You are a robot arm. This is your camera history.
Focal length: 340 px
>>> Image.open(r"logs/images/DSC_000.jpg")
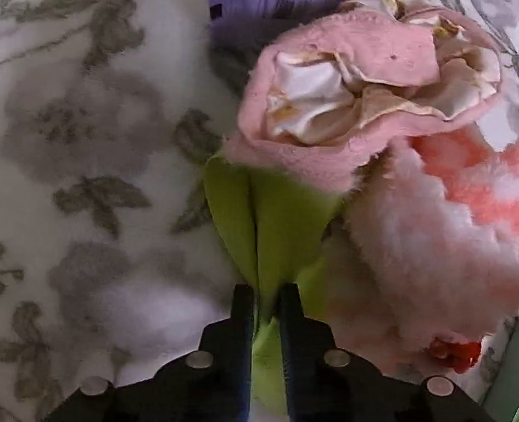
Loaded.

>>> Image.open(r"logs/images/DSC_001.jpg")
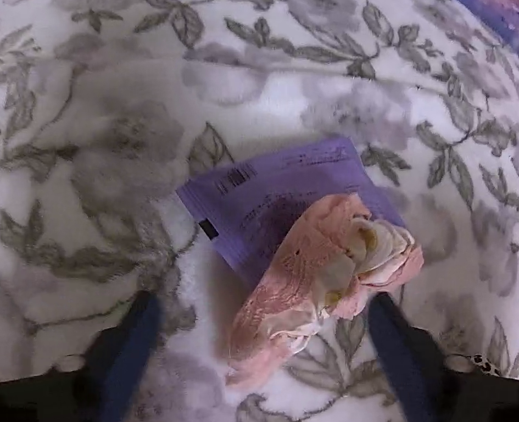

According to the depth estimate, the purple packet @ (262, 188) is fourteen centimetres from the camera.
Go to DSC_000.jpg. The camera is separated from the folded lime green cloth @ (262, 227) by twelve centimetres.
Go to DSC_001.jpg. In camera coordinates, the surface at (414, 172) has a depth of nineteen centimetres.
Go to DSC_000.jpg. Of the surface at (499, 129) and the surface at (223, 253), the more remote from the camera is the surface at (499, 129).
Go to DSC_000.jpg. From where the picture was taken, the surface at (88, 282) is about eleven centimetres away.
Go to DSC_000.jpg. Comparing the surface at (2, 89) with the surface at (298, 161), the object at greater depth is the surface at (2, 89).
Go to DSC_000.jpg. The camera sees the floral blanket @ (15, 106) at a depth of eleven centimetres.
